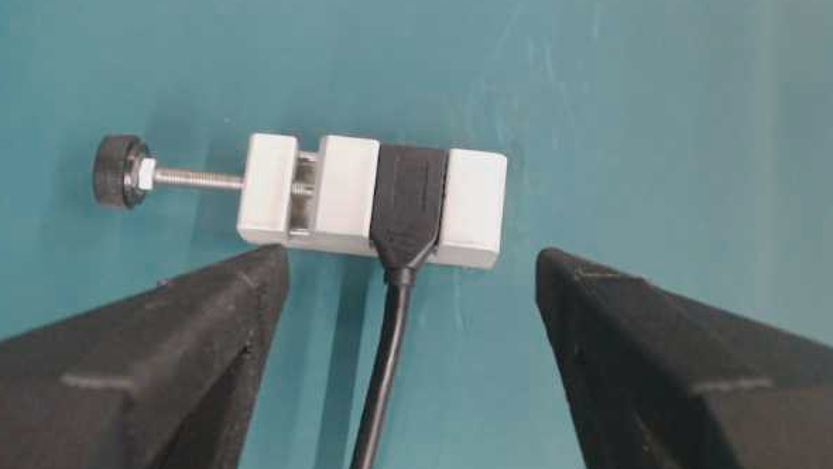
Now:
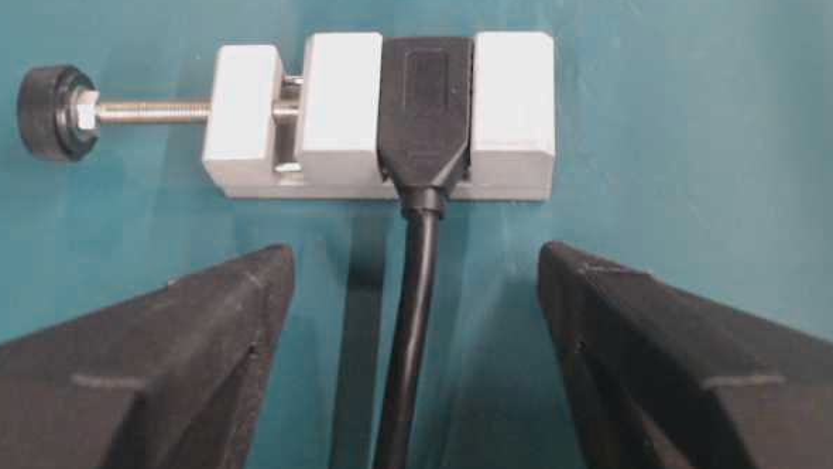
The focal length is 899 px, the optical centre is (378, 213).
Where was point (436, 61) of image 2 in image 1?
[419, 168]
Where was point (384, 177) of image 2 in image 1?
[371, 247]
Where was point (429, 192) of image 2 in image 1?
[406, 271]
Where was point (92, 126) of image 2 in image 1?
[149, 186]
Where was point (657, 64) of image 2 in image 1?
[583, 165]
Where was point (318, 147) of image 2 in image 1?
[327, 230]
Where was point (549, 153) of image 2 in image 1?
[494, 250]
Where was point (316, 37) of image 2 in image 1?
[330, 138]
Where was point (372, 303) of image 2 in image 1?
[354, 337]
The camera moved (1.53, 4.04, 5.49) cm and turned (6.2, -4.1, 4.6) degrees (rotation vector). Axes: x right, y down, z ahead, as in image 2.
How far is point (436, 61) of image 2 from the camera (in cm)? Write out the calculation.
Match in image 1: (419, 168)
Lens distortion: small
With the camera's turn undone = (419, 168) rotated by (-6.2, 4.1, -4.6) degrees = (484, 260)
Shift in y = 260 - 61 = 199 px
Pixels from centre = 260 - 213 = 47 px
Depth = (focal length * move down - pixels from centre * move ahead) / shift = (899 * 4.04 - 47 * 5.49) / 199 = (3631.96 - 258.03) / 199 = 3373.93 / 199 = 17.0 cm
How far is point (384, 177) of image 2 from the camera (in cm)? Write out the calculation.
Match in image 1: (371, 247)
Lens distortion: small
With the camera's turn undone = (371, 247) rotated by (-6.2, 4.1, -4.6) degrees = (442, 343)
Shift in y = 343 - 177 = 166 px
Pixels from centre = 343 - 213 = 130 px
Depth = (focal length * move down - pixels from centre * move ahead) / shift = (899 * 4.04 - 130 * 5.49) / 166 = (3631.96 - 713.7) / 166 = 2918.26 / 166 = 17.6 cm
